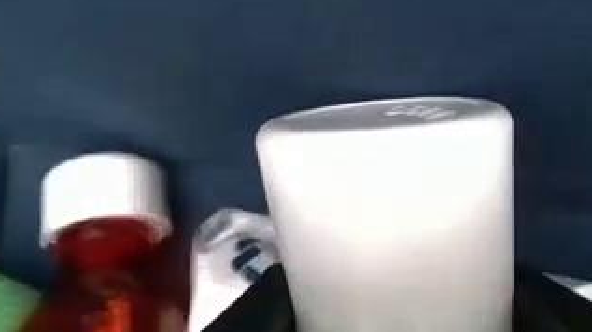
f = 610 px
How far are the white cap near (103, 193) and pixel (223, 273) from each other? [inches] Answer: About 1.3 in, straight-line.
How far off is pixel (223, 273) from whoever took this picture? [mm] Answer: Pixel (223, 273) sits about 138 mm away.
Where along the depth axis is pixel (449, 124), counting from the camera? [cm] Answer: Roughly 8.0 cm.
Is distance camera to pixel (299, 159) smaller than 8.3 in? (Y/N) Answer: Y
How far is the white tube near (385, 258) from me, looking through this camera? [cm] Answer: Somewhere near 8.3 cm.
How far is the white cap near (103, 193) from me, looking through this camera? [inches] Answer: 5.6 in from the camera.
